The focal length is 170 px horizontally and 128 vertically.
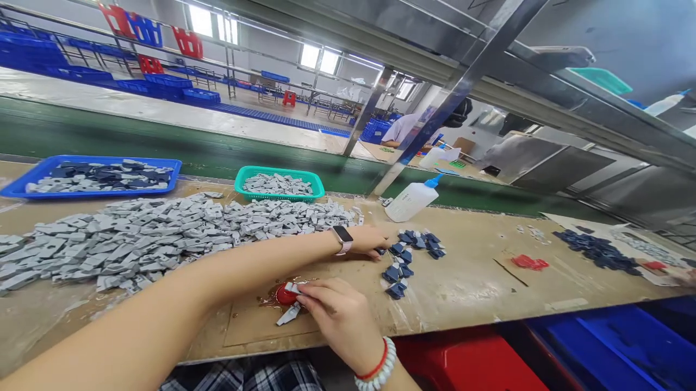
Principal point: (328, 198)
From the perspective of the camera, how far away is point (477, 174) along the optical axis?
4.562 feet

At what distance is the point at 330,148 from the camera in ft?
2.983

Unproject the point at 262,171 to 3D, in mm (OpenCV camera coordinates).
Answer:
(-188, -104, 497)

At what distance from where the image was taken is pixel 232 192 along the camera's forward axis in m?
0.444

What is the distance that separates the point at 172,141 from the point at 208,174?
0.334m

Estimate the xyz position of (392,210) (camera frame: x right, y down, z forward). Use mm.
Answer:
(189, 44, 511)

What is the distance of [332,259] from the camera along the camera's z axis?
352mm

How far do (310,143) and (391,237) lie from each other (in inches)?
28.32

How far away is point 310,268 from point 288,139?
31.04 inches

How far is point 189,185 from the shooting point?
0.431m

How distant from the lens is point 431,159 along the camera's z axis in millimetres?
1080

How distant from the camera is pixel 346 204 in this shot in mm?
522

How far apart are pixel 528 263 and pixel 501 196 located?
1490mm

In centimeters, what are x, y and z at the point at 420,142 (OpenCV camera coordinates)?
(22.1, -17.9, 41.6)

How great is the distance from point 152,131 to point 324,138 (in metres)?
0.786

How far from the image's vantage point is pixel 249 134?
0.795m

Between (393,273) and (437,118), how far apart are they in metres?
0.436

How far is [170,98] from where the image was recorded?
2860 millimetres

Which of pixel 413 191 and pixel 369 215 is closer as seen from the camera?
pixel 413 191
